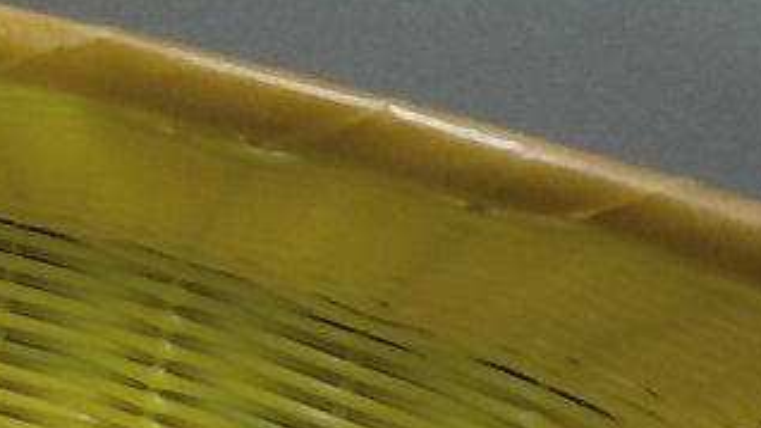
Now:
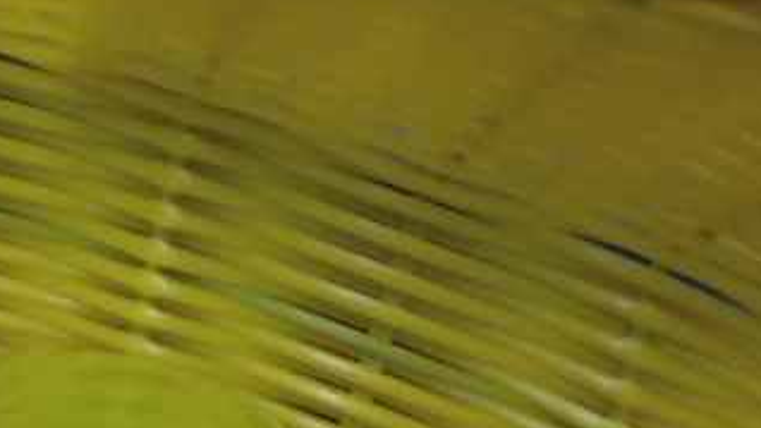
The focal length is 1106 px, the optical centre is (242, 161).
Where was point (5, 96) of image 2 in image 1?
[40, 259]
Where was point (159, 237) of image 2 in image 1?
[158, 367]
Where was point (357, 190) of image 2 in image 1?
[310, 328]
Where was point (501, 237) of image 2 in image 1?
[421, 363]
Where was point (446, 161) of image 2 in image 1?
[375, 306]
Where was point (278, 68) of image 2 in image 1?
[245, 241]
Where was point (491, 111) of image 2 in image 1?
[401, 273]
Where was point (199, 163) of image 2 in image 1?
[188, 309]
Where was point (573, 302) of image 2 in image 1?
[478, 413]
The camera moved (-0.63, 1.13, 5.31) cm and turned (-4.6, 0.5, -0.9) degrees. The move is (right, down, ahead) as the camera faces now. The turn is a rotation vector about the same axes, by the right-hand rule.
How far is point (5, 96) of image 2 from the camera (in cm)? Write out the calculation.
In image 1: (40, 259)
Lens distortion: small
Corrected for the turn = (40, 259) rotated by (4.6, -0.5, 0.9) degrees = (30, 167)
Parallax in y = 167 - 96 = 71 px
Pixels from centre = 167 - 161 = 6 px
Depth = (focal length × move down - pixels from centre × move ahead) / parallax = (1106 × 1.13 - 6 × 5.31) / 71 = (1249.78 - 31.86) / 71 = 1217.92 / 71 = 17.2 cm
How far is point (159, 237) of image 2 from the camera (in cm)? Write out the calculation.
In image 1: (158, 367)
Lens distortion: small
Corrected for the turn = (158, 367) rotated by (4.6, -0.5, 0.9) degrees = (147, 275)
Parallax in y = 275 - 237 = 38 px
Pixels from centre = 275 - 161 = 114 px
Depth = (focal length × move down - pixels from centre × move ahead) / parallax = (1106 × 1.13 - 114 × 5.31) / 38 = (1249.78 - 605.34) / 38 = 644.44 / 38 = 17.0 cm
